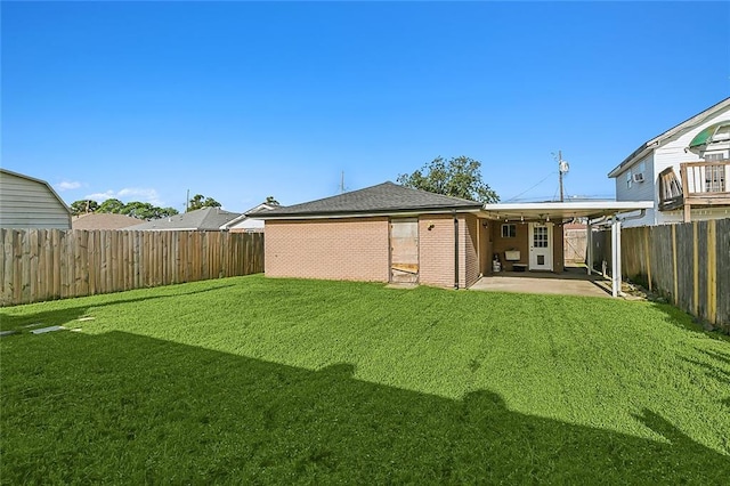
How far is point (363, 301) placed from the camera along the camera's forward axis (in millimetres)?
8273

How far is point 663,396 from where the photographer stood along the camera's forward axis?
11.0 ft

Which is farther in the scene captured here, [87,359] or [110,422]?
[87,359]

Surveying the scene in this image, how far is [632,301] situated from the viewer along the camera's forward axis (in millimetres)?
7996

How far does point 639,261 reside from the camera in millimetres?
10273

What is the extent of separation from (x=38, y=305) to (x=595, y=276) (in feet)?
55.0

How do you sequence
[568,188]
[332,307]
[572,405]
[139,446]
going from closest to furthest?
[139,446] < [572,405] < [332,307] < [568,188]

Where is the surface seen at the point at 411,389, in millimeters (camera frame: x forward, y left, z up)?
(3596, -473, -1500)

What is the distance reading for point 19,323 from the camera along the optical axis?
641cm

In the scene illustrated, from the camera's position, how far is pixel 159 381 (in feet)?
12.5

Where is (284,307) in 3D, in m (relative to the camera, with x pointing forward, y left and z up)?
(7.71, 1.76, -1.41)

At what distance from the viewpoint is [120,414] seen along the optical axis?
3.11 metres

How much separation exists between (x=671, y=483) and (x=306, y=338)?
4295 millimetres

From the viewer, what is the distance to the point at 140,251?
10766mm

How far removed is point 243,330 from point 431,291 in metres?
5.40

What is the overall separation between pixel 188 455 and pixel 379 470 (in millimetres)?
1372

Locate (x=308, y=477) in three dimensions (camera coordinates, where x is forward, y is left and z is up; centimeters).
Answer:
(229, 37, -152)

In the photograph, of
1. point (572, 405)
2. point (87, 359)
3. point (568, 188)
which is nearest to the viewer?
point (572, 405)

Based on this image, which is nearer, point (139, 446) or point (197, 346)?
point (139, 446)

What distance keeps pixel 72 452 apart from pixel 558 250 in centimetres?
1577

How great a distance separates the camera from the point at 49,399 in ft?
11.0

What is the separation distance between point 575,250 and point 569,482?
2369 cm

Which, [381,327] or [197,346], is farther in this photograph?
[381,327]
